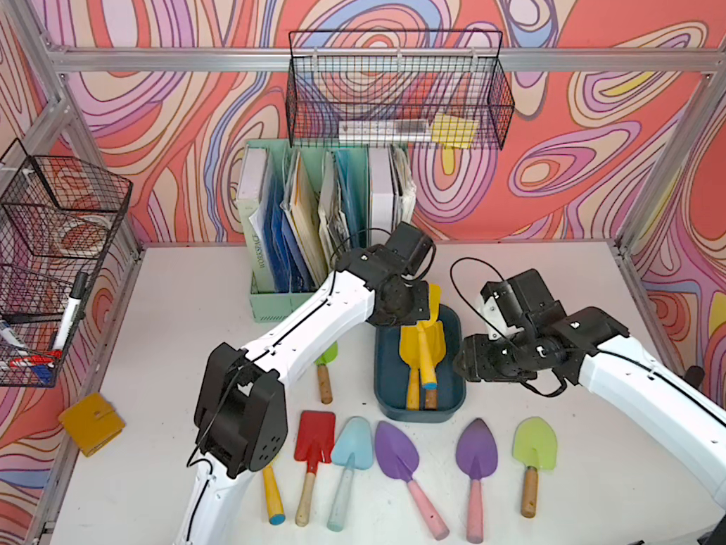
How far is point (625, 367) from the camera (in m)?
0.53
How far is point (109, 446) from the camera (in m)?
0.92
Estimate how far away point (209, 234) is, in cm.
125.2
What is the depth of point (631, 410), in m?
0.53
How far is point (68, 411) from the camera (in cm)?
94.2
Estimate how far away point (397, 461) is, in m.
0.89
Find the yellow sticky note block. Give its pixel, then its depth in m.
(94, 423), 0.941 m
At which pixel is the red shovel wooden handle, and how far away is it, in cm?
(314, 434), 92.0 cm
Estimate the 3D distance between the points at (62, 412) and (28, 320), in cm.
26.8
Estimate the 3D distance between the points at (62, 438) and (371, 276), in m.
0.72
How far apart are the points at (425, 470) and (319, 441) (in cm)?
19.3
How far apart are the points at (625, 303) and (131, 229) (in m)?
1.14
